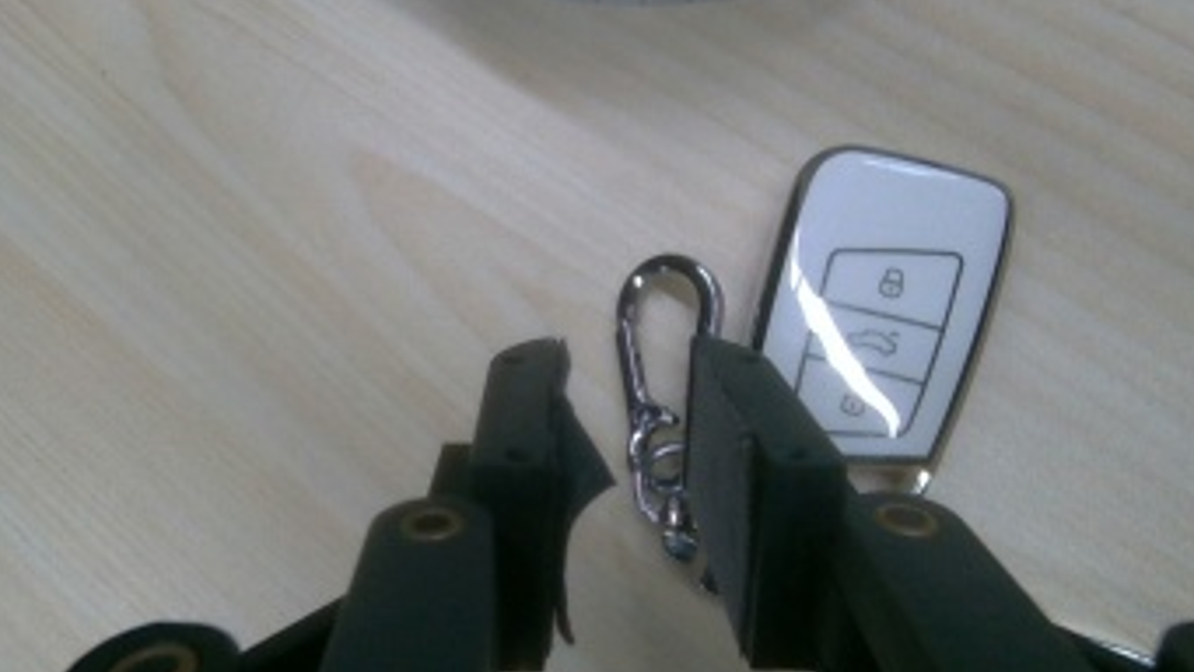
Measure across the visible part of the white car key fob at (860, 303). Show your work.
Actual size ~ 4.2 cm
Edge pixels: (767, 277), (983, 339)
Size in the image = sqrt((983 - 767)**2 + (339 - 277)**2) = 225 px
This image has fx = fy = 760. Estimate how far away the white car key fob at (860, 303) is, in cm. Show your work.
Distance from the camera = focal length * actual size / size in the image = 760 * 4.2 / 225 = 14.2 cm
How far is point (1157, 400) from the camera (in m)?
0.146
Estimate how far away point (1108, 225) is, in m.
0.152
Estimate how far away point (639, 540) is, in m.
0.155
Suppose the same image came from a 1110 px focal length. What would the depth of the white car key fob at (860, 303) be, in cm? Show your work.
Distance from the camera = focal length * actual size / size in the image = 1110 * 4.2 / 225 = 20.7 cm
